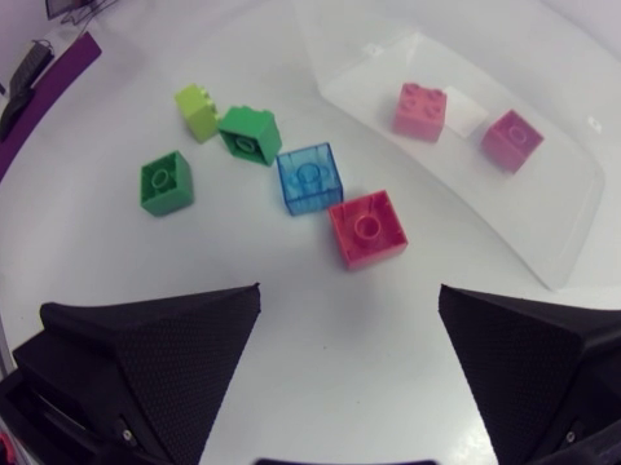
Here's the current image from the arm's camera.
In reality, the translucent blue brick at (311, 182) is 3.1 cm wide.
